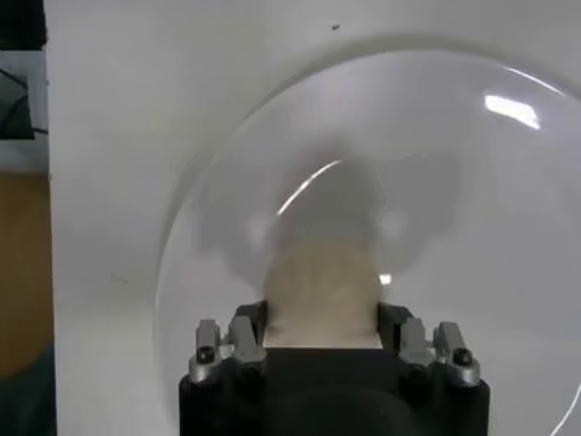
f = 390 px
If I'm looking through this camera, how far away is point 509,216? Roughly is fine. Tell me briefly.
Close to 247mm.
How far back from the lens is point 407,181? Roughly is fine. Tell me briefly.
The camera is 247mm from point 407,181.
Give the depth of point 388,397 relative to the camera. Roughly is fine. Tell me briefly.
Depth: 135mm.
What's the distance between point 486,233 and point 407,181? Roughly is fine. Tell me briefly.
Close to 63mm.
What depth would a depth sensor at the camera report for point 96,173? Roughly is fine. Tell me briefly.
Point 96,173 sits about 257mm away.
